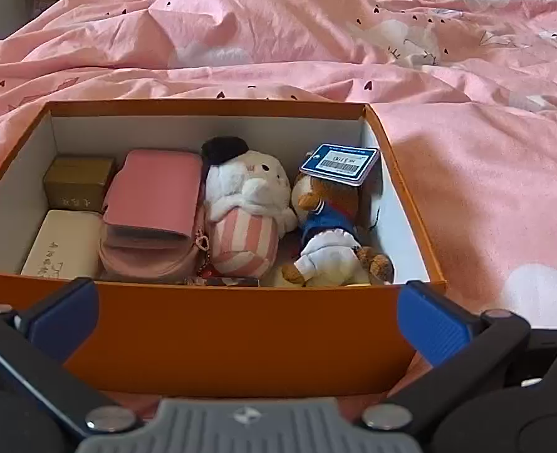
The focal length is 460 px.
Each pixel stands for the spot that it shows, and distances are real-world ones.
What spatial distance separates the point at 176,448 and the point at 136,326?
0.685 ft

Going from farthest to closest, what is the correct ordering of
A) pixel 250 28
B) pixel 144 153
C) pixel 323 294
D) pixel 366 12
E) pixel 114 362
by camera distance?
pixel 366 12 → pixel 250 28 → pixel 144 153 → pixel 114 362 → pixel 323 294

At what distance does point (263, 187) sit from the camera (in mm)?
364

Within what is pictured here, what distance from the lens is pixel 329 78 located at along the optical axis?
1.959 feet

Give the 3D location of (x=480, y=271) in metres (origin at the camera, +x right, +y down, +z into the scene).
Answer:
(0.128, 0.031, 0.280)

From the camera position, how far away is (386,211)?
351mm

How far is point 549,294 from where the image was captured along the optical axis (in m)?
0.241

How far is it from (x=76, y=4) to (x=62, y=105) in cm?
69.3

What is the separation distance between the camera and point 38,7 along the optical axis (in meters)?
1.796

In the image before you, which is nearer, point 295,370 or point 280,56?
point 295,370

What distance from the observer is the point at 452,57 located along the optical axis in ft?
2.580

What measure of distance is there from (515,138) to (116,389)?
392mm

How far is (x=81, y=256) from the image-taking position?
361 mm

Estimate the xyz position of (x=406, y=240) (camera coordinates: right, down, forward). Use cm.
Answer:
(8.6, 1.0, 30.9)

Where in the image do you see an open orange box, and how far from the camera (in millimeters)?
[232,338], 258 millimeters

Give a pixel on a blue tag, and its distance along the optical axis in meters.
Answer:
(341, 163), 0.379 meters

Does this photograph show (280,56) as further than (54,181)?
Yes

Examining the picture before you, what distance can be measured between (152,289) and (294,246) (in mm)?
187

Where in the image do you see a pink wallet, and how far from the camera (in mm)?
(151,197), 372 mm

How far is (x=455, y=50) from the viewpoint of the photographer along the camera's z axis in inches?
31.47
